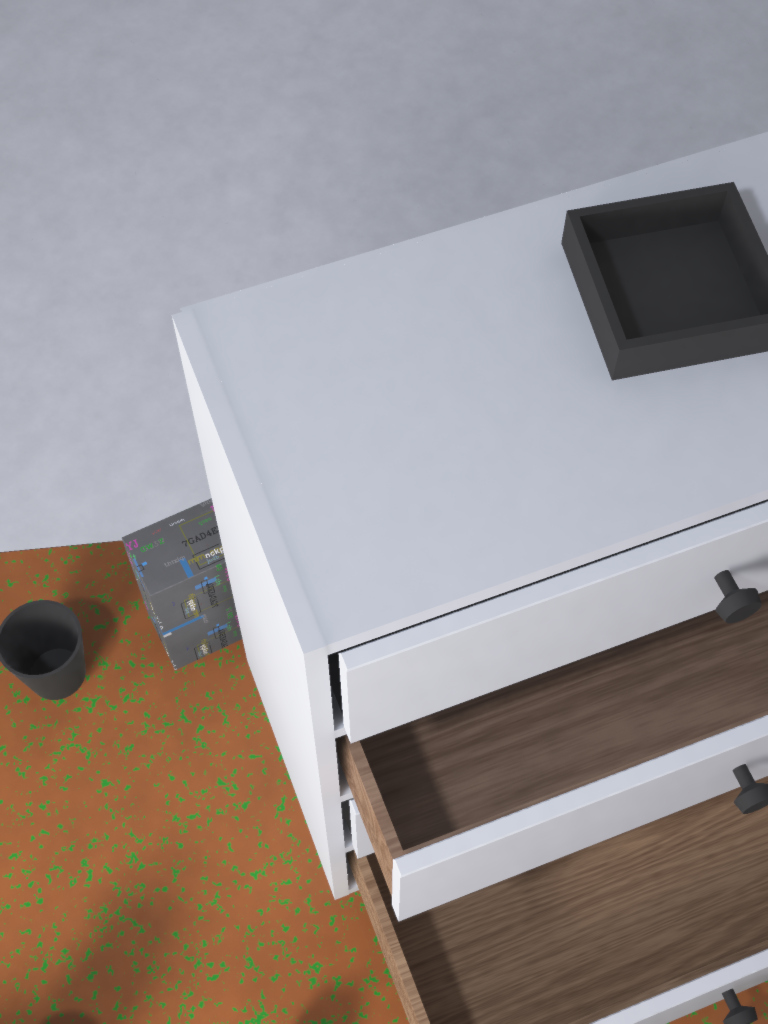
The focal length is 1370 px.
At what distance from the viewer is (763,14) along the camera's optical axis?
115.60 inches

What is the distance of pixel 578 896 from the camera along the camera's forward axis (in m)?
1.188

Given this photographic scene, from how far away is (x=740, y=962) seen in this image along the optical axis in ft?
3.452

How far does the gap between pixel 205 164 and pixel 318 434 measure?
2.050 m

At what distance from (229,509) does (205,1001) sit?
1.604ft

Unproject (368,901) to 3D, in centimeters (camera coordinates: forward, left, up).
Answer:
(113.6, 1.3, -32.2)

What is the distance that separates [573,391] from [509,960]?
0.567 meters

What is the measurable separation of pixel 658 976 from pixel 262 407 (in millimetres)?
643

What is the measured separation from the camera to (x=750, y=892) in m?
1.190

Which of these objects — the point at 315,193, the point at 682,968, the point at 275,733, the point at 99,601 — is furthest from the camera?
the point at 315,193

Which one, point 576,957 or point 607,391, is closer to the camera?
point 607,391

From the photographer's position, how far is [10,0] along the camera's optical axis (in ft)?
9.706

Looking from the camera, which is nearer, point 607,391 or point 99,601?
point 607,391

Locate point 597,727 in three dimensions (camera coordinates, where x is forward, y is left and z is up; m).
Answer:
(0.988, -0.154, -0.155)

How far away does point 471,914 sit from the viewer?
118.1cm

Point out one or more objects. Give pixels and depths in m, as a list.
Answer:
- cup (44, 648): 1.310 m
- tray (670, 279): 0.858 m

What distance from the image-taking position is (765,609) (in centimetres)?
103.4

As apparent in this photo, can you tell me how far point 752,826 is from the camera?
1219 millimetres
